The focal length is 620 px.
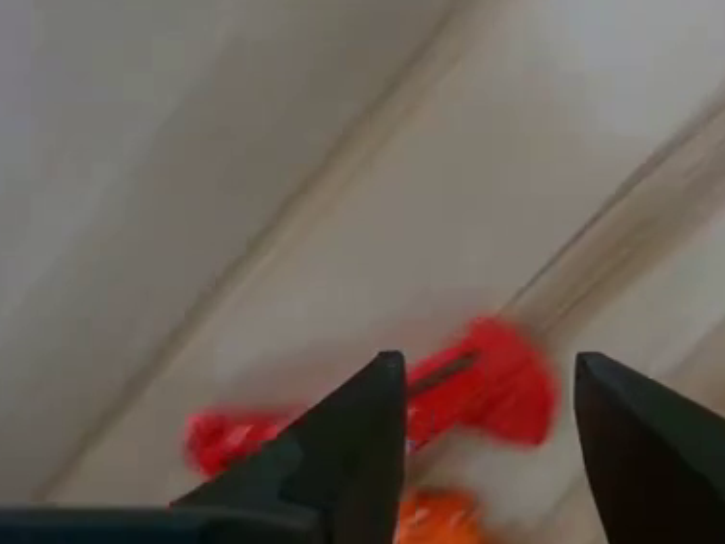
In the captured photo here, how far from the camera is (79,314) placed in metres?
0.157

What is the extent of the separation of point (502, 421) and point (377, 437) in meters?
0.085

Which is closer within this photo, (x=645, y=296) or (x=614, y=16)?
(x=614, y=16)

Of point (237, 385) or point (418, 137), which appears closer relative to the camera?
point (418, 137)

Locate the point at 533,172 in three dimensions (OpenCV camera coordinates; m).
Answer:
(0.040, -0.023, 0.142)

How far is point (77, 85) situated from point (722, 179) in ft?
0.486

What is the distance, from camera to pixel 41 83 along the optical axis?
141mm

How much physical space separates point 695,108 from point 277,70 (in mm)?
95

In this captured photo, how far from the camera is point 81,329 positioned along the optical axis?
159 mm

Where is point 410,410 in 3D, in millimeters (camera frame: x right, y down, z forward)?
(12, 33, 151)

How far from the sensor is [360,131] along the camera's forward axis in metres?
0.141

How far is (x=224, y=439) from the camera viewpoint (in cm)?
16.1

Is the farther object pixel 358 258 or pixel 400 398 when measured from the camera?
pixel 358 258

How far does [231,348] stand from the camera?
159 millimetres

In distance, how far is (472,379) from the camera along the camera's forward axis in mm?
149

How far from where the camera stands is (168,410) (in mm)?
165

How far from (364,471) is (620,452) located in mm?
37

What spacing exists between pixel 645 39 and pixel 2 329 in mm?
164

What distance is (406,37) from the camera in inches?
5.28

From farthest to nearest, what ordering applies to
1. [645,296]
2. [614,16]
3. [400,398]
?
[645,296] > [614,16] > [400,398]

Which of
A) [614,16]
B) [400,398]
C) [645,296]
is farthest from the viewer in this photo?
[645,296]

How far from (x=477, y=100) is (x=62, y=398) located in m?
0.125

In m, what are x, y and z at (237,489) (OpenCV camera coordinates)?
(-0.012, 0.021, 0.063)
